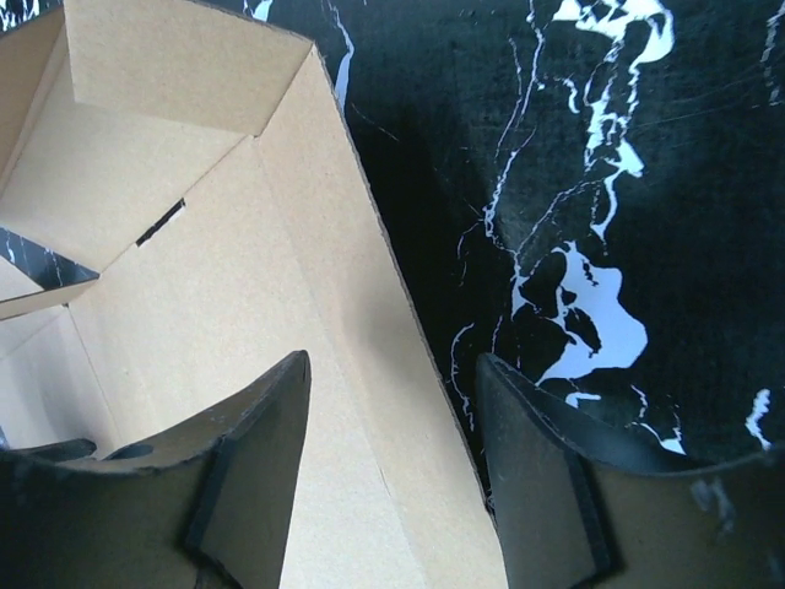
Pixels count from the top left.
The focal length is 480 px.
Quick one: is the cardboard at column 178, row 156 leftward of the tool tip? Yep.
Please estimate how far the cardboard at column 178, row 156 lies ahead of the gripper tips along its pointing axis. For the fingertips to be even with the cardboard at column 178, row 156, the arm must advance 92 mm.
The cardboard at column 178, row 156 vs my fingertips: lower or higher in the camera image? The cardboard at column 178, row 156 is higher in the camera image.
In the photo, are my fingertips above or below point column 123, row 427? In the photo, the fingertips are above point column 123, row 427.
